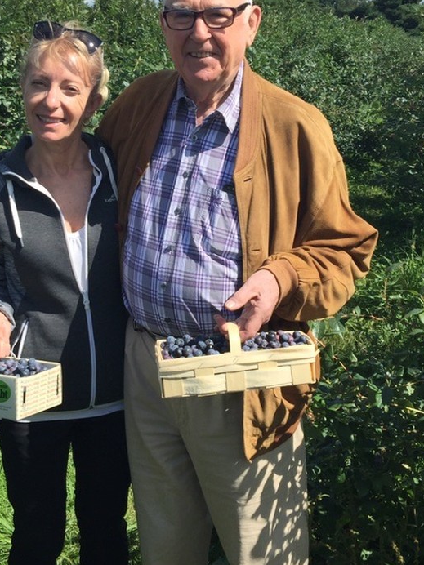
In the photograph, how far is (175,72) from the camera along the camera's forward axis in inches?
89.3

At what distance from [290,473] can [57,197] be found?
941 mm

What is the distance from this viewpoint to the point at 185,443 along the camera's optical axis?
2.26 meters

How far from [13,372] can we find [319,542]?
43.9 inches

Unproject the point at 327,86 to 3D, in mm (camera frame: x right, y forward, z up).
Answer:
(1474, 10861, 2518)

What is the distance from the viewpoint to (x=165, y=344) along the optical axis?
6.47 feet

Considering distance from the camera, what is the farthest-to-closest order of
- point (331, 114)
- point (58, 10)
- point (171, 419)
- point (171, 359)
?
1. point (331, 114)
2. point (58, 10)
3. point (171, 419)
4. point (171, 359)

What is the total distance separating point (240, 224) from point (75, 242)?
1.46ft

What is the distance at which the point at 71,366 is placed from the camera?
222 centimetres

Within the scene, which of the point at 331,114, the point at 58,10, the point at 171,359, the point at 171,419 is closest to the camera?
the point at 171,359

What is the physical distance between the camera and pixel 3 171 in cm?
218

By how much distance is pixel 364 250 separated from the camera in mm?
2139

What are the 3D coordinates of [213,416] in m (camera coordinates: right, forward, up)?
(0.00, 2.14, -0.33)

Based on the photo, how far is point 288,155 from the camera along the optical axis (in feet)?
6.79

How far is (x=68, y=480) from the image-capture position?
3.60 meters

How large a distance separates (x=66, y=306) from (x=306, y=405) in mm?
671

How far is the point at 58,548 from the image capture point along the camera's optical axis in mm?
2450

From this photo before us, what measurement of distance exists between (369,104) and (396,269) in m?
8.07

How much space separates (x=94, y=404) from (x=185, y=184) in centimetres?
64

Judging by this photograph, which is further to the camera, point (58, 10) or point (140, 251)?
point (58, 10)

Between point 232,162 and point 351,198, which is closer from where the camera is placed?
point 232,162

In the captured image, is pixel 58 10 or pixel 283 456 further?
pixel 58 10

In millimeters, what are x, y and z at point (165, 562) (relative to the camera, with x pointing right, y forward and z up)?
(-129, 2374, -765)
